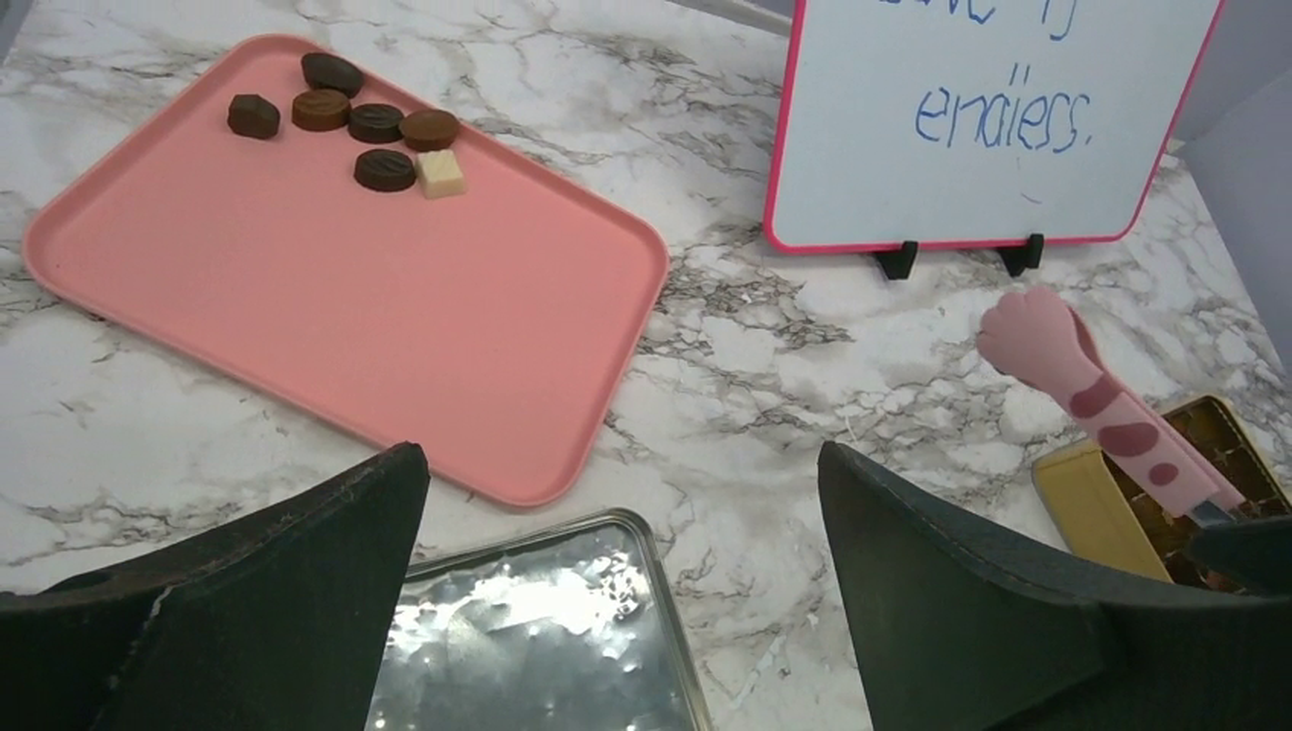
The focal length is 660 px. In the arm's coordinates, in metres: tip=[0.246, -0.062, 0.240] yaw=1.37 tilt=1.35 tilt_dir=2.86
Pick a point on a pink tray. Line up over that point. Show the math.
Pink tray: at (438, 319)
Spot straight below the gripper: (493, 595)
Error right in the picture ≈ -0.048 m
Error up in the picture ≈ 0.157 m
Picture right, in the arm's axes = (cos(yaw), sin(yaw)) = (cos(1.37), sin(1.37)) = (0.199, 0.980)
Picture up, in the arm's axes = (-sin(yaw), cos(yaw)) = (-0.980, 0.199)
Move = error right · picture right + error up · picture up = -0.048 · (0.199, 0.980) + 0.157 · (-0.980, 0.199) = (-0.163, -0.016) m
New position = tip + move = (0.246, -0.062) + (-0.163, -0.016) = (0.083, -0.078) m
Distance to move = √((-0.163)² + (-0.016)²) = 0.164 m
Lined up to begin with (within 0.02 m)? 0.164 ≥ 0.02, so no
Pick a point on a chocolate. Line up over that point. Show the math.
Chocolate: at (253, 113)
Spot straight below the gripper: (493, 595)
Error right in the picture ≈ -0.169 m
Error up in the picture ≈ 0.262 m
Picture right, in the arm's axes = (cos(yaw), sin(yaw)) = (cos(1.37), sin(1.37)) = (0.199, 0.980)
Picture up, in the arm's axes = (-sin(yaw), cos(yaw)) = (-0.980, 0.199)
Move = error right · picture right + error up · picture up = -0.169 · (0.199, 0.980) + 0.262 · (-0.980, 0.199) = (-0.290, -0.113) m
New position = tip + move = (0.246, -0.062) + (-0.290, -0.113) = (-0.044, -0.175) m
Distance to move = √((-0.290)² + (-0.113)²) = 0.311 m
Lined up to begin with (within 0.02 m)? 0.311 ≥ 0.02, so no
